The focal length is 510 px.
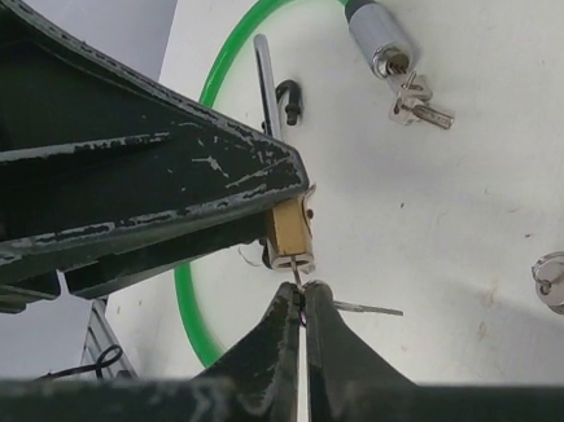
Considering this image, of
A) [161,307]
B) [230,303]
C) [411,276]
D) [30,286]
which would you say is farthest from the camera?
[161,307]

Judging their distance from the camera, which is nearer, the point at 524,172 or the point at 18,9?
the point at 18,9

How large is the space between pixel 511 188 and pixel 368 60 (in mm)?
99

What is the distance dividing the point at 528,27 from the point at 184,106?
14.5 cm

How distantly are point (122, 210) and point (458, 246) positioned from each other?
0.450ft

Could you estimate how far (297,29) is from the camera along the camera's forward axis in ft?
1.18

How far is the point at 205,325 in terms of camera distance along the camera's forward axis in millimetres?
394

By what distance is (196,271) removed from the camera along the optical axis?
42.9cm

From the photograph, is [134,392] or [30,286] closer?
[134,392]

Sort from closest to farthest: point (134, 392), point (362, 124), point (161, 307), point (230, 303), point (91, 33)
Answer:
1. point (134, 392)
2. point (362, 124)
3. point (230, 303)
4. point (161, 307)
5. point (91, 33)

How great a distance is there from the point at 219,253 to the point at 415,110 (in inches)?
8.40

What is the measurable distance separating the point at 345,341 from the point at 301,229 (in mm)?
43

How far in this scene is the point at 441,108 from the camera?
227 millimetres

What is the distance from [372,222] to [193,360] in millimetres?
221

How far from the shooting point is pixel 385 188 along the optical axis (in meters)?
0.25

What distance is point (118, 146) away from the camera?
0.12 m

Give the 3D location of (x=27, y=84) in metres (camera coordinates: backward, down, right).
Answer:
(-0.130, -0.031, -0.063)

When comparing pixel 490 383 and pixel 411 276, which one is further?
pixel 411 276

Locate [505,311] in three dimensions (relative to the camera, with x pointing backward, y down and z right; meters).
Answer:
(-0.179, 0.037, 0.082)

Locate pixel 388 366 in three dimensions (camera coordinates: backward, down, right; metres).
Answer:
(-0.086, 0.027, 0.019)

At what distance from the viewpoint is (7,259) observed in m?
0.11

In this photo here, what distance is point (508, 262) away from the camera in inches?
7.17

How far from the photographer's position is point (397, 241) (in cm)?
23.4
